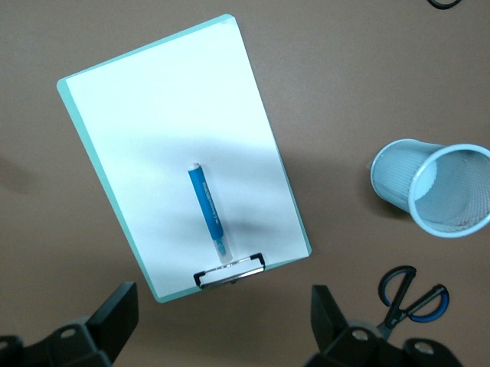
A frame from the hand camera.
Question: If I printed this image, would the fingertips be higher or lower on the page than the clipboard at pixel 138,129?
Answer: lower

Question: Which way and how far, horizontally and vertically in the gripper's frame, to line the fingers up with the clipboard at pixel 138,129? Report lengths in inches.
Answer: left by 5; up by 4

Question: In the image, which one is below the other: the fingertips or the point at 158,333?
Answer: the point at 158,333

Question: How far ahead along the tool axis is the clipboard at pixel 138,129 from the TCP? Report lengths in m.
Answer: 0.21

